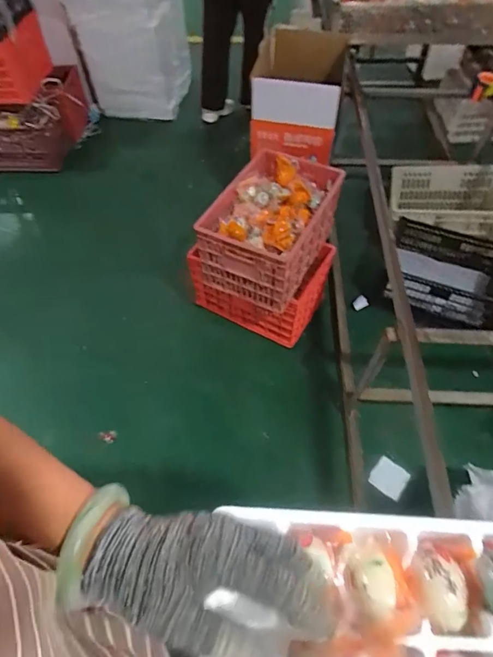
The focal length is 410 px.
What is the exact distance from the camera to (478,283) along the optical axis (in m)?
1.779

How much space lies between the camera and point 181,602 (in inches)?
9.07

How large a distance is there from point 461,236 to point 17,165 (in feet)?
7.368

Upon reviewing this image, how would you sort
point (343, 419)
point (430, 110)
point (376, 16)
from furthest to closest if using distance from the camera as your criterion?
point (430, 110) > point (376, 16) > point (343, 419)

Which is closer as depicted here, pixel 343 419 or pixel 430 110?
pixel 343 419

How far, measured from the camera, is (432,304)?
1.594m

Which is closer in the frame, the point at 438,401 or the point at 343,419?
the point at 438,401

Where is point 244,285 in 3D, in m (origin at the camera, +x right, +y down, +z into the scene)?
(-0.006, -0.136, 1.306)

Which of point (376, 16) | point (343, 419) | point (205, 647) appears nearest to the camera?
point (205, 647)

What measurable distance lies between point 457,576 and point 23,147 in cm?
257.3

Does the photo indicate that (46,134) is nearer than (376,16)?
No

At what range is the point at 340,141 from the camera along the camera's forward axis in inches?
78.26

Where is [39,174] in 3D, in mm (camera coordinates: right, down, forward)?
(-1072, -801, 2131)

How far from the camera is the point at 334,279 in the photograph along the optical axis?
1.720 metres

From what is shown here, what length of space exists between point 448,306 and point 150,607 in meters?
1.594

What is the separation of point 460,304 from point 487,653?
1.420 m

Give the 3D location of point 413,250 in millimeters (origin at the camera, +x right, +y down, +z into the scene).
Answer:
(723, -337, 1787)

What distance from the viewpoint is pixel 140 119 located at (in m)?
2.542

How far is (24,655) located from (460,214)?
1.905 metres

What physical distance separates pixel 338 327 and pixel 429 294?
36.0cm

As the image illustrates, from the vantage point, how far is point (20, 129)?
2.222 metres

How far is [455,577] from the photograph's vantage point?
35.1cm

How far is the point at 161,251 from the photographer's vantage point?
6.817ft
